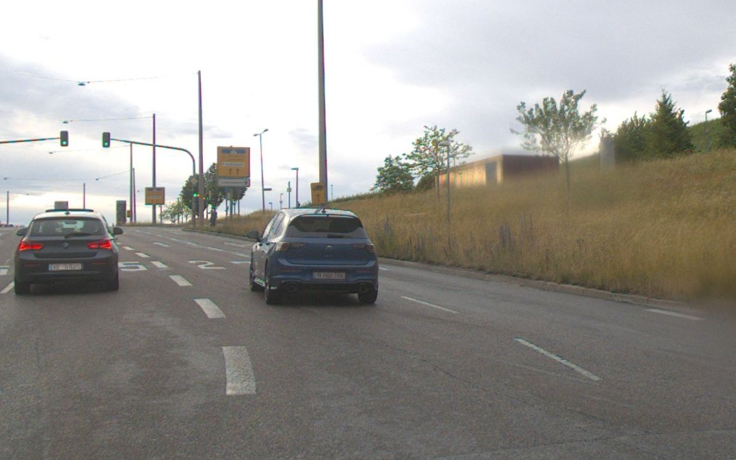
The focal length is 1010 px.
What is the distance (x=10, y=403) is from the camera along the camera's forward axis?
27.9 feet

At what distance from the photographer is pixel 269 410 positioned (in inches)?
302

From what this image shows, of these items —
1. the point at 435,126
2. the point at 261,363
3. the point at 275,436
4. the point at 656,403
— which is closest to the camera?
the point at 275,436

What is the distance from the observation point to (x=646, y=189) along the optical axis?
44.1m

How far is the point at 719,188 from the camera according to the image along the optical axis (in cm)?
3960

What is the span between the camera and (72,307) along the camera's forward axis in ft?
53.5

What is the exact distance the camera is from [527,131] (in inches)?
1733

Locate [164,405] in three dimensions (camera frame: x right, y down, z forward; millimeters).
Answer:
(-1568, 1300, 8089)

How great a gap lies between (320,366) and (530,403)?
8.70ft

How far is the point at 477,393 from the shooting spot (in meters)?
8.25

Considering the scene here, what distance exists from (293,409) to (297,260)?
23.8 ft

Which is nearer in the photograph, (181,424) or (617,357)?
(181,424)

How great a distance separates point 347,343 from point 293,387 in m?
2.58

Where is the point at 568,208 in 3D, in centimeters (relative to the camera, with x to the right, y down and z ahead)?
(864, -87, 4308)

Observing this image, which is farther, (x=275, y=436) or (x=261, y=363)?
(x=261, y=363)

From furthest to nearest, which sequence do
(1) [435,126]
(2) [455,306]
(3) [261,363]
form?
(1) [435,126], (2) [455,306], (3) [261,363]

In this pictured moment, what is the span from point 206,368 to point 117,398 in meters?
1.43

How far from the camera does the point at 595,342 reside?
11279 mm

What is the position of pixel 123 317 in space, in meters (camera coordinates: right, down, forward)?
(-3.47, 1.19, 14.88)

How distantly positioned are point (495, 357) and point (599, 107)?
33.6 m

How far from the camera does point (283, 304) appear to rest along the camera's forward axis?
50.1 ft

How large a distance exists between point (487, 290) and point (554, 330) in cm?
718

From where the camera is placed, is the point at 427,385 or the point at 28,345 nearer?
the point at 427,385
